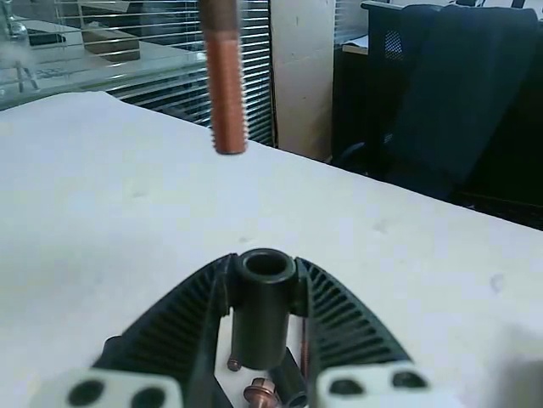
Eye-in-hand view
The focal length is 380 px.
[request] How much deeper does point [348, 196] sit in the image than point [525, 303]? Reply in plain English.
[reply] 11.8 cm more distance.
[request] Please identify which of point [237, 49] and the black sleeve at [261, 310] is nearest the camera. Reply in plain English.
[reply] Point [237, 49] is closer to the camera.
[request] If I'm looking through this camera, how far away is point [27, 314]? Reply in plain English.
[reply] About 26.1 cm.
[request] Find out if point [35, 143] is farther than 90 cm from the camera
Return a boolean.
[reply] false
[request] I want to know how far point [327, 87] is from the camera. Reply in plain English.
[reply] Point [327, 87] sits about 181.0 cm away.
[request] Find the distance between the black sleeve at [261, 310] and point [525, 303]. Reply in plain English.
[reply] It comes to 28.0 cm.
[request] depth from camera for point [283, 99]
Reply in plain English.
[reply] About 163.2 cm.
